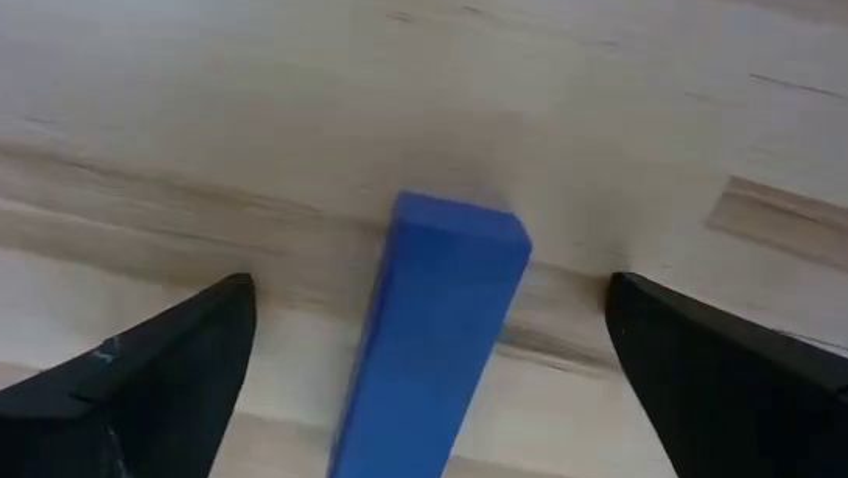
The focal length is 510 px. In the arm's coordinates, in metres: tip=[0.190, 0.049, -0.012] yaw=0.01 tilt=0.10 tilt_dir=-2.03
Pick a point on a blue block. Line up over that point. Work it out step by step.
Blue block: at (434, 344)
Spot straight below the gripper: (444, 299)
Error right in the image ≈ -0.002 m
Error up in the image ≈ -0.001 m
Image right, in the arm's axes = (cos(yaw), sin(yaw)) = (cos(0.01), sin(0.01)) = (1.000, 0.010)
Image up, in the arm's axes = (-sin(yaw), cos(yaw)) = (-0.010, 1.000)
Move = error right × image right + error up × image up = -0.002 × (1.000, 0.010) + (-0.001) × (-0.010, 1.000) = (-0.002, -0.001) m
New position = tip + move = (0.190, 0.049) + (-0.002, -0.001) = (0.188, 0.048) m
Length of the move = √((-0.002)² + (-0.001)²) = 0.002 m
Lined up before moving (within 0.02 m)? 0.002 < 0.02, so yes
